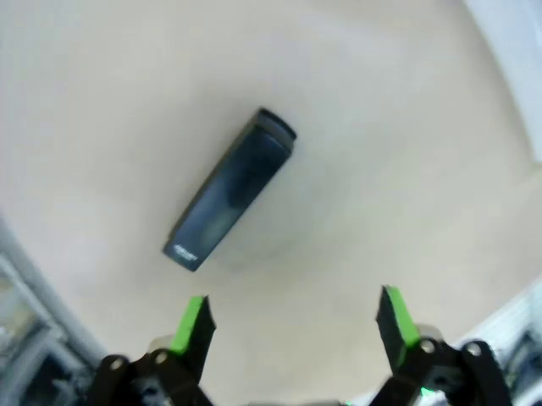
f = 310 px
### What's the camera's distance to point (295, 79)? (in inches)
Approximately 8.0 inches

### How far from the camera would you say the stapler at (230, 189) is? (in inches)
Approximately 7.0 inches

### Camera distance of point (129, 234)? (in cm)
Approximately 23.4 centimetres

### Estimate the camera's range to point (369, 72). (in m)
Approximately 0.201 metres

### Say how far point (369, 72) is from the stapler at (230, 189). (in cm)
Approximately 13.2 centimetres

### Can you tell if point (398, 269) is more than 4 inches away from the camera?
Yes

